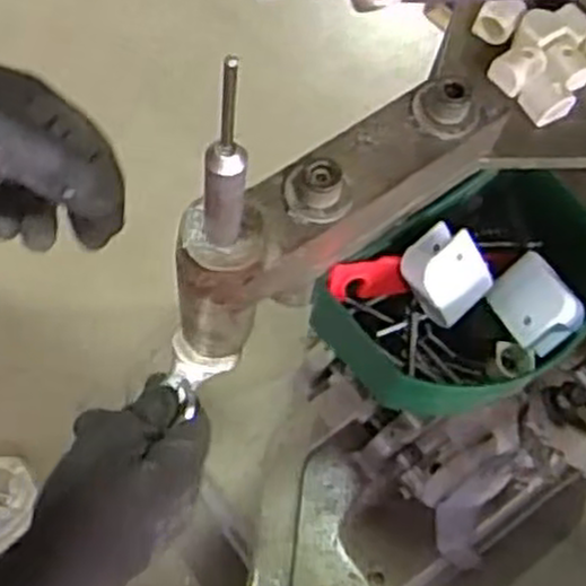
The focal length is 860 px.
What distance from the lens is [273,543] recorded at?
3.478ft

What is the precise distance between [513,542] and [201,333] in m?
0.991

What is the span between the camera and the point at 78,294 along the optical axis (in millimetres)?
1377

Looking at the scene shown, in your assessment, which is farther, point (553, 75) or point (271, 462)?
point (271, 462)

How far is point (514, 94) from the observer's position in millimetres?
469

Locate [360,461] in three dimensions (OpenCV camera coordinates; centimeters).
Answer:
(8.7, 22.3, 117.4)

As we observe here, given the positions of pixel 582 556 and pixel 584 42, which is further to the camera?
pixel 582 556

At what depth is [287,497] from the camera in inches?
42.62

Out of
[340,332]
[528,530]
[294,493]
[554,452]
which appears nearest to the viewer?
[340,332]

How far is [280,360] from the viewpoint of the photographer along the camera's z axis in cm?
119.1

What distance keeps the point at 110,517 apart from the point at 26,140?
16.7 centimetres

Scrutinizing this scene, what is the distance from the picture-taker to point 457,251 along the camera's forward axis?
1.464 ft

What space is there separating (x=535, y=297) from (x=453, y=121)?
103 mm

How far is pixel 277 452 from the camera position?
3.613ft

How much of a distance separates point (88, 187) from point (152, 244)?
1.025m

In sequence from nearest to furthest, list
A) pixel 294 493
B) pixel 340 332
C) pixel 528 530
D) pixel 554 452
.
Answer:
pixel 340 332
pixel 554 452
pixel 294 493
pixel 528 530

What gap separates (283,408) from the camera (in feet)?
3.924

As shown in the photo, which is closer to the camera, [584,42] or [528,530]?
[584,42]

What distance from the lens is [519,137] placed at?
0.468m

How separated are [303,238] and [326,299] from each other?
0.222ft

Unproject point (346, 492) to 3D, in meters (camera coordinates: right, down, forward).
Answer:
(0.067, 0.262, 1.162)

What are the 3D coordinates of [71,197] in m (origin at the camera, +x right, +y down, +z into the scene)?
(-0.098, -0.042, 0.374)

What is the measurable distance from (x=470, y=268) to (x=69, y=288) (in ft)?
3.396
